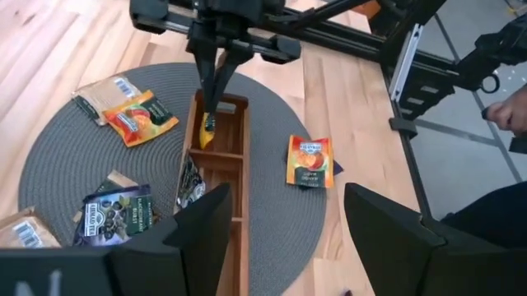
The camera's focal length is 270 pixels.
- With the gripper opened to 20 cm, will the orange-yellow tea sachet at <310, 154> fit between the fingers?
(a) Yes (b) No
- a
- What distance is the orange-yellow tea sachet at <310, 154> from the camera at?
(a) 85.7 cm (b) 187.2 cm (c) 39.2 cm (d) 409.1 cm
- c
